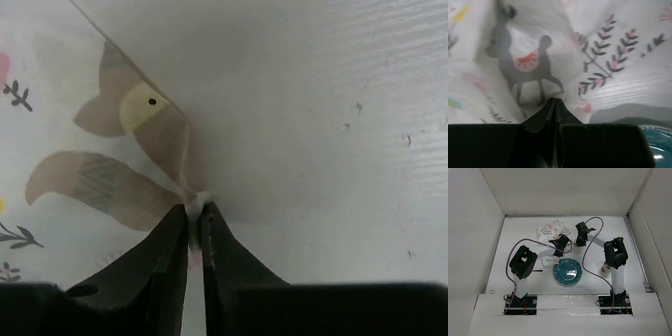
Input: What's the z-distance of the bare table at (x=373, y=64) from the camera (centimetres)? A rough figure will do.
Output: 11 cm
Input: Find the distance between the point at (x=137, y=136) and the bare table at (x=373, y=64). (in centimetres) A rough figure will do.
Output: 8 cm
Input: Along the viewing direction, how far away is the point at (x=173, y=163) (centimetres)? A rough figure will do.
Output: 14 cm
